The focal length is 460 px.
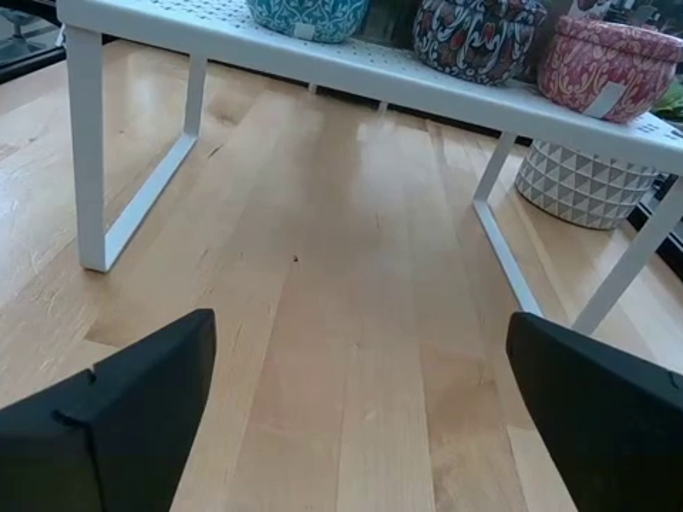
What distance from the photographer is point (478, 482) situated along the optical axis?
23.1 cm

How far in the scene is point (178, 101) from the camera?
20.44 inches

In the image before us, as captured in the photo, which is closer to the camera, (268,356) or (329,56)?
(329,56)

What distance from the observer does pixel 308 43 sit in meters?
0.21

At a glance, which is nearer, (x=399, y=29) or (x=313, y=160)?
(x=399, y=29)

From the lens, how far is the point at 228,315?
0.910ft

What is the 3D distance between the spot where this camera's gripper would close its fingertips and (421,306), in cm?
23.0

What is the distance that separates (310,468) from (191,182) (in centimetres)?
26.3

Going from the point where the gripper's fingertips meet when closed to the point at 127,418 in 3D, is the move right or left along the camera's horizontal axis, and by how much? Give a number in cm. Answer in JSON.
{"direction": "left", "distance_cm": 3.8}

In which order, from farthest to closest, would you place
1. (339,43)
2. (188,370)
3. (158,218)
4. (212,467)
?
(158,218) → (339,43) → (212,467) → (188,370)

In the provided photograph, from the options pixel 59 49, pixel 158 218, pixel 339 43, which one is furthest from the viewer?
pixel 59 49

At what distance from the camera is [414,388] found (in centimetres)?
26.9

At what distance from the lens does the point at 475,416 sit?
0.870ft

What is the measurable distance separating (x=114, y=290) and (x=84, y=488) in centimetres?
23.5

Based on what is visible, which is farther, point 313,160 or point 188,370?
point 313,160

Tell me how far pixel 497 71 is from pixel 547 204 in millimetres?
332

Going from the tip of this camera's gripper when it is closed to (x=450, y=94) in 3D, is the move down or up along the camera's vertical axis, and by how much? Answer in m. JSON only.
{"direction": "up", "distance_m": 0.091}

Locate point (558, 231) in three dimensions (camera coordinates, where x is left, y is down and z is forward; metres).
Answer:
(-0.228, -0.026, 0.494)

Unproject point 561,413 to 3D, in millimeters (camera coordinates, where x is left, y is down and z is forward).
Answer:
(-41, 30, 88)

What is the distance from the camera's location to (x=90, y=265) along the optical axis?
0.894 ft

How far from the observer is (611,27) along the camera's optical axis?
0.21 meters

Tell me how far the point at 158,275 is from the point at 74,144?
9.6 cm

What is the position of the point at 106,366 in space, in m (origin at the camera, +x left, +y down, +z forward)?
(0.039, 0.018, 0.074)

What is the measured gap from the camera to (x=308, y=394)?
24.7cm

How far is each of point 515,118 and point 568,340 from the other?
155 mm

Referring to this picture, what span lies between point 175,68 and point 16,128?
0.865ft

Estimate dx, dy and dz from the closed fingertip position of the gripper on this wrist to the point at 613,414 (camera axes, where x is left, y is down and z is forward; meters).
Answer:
(-0.037, 0.007, -0.034)
